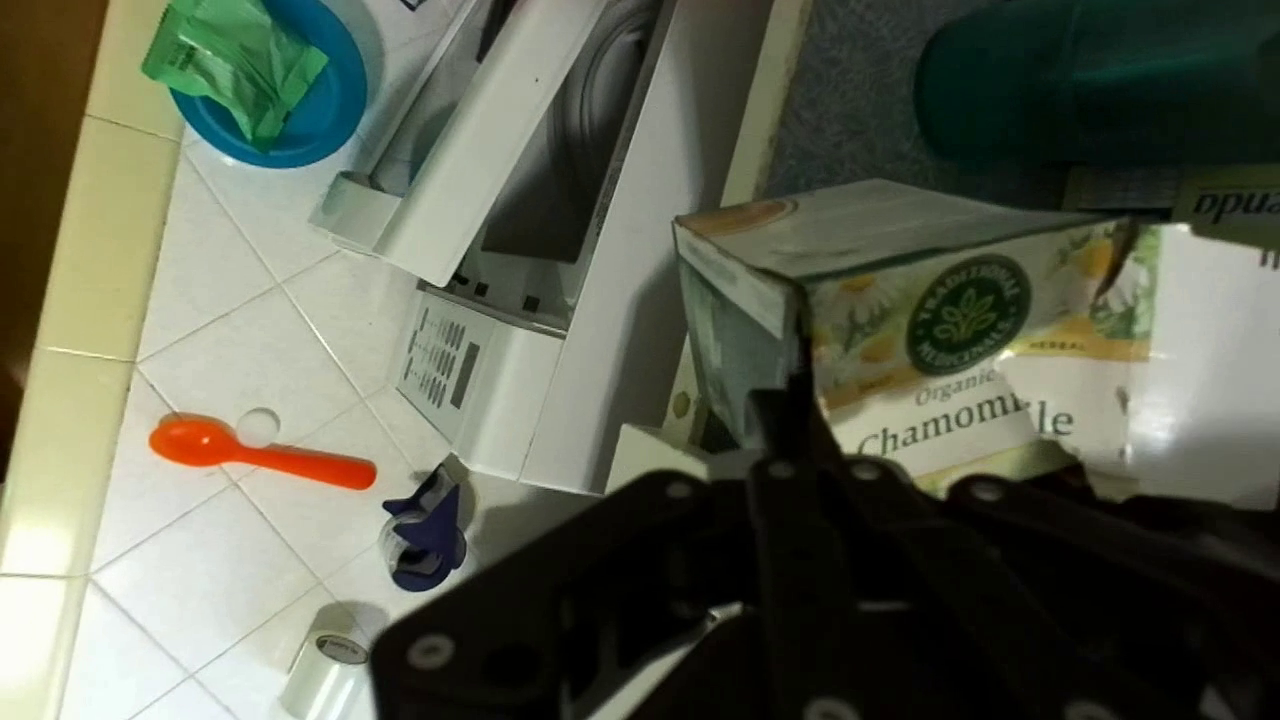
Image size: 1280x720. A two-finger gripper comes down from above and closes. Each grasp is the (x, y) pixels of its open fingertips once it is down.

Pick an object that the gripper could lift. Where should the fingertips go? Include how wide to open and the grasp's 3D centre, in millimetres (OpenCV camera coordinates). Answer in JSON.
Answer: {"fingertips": [[368, 540], [466, 514]], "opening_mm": 80, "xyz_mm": [-186, 135, 604]}

